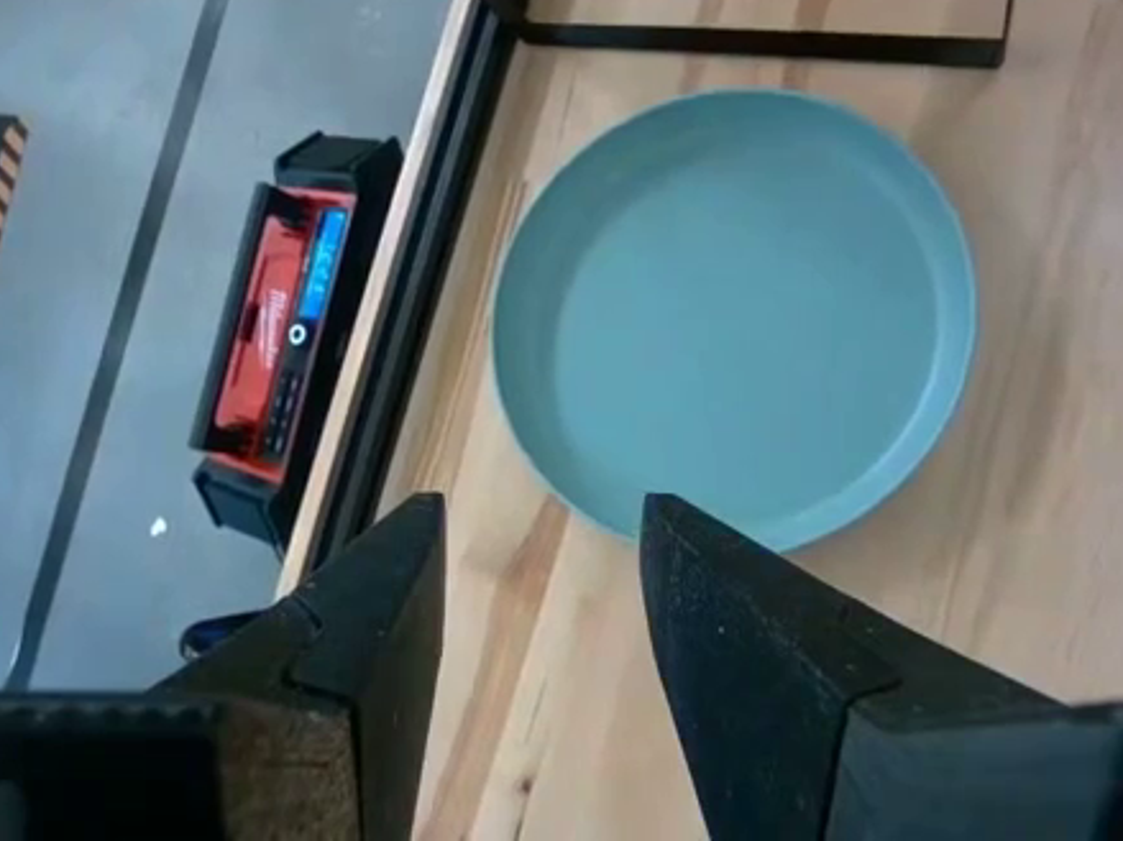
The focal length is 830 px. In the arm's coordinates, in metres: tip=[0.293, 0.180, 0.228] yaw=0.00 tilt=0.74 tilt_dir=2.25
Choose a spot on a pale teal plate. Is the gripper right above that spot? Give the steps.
Pale teal plate: at (730, 318)
Spot straight below the gripper: (823, 549)
Error right in the picture ≈ -0.027 m
Error up in the picture ≈ 0.093 m
Picture right, in the arm's axes = (cos(yaw), sin(yaw)) = (cos(0.00), sin(0.00)) = (1.000, 0.000)
Picture up, in the arm's axes = (-sin(yaw), cos(yaw)) = (0.000, 1.000)
Move = error right × picture right + error up × picture up = -0.027 × (1.000, 0.000) + 0.093 × (0.000, 1.000) = (-0.027, 0.093) m
New position = tip + move = (0.293, 0.180) + (-0.027, 0.093) = (0.266, 0.273) m
Distance to move = √((-0.027)² + 0.093²) = 0.097 m
Lined up (within 0.02 m)? 0.097 ≥ 0.02, so no
